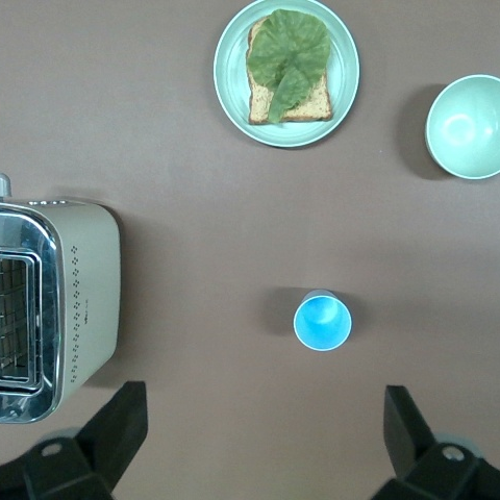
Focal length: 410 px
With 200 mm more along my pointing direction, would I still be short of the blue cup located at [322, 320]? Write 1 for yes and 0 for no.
1

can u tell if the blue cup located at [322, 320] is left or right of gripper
Right, that's it.

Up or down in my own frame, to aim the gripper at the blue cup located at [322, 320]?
It's down in the gripper's frame.

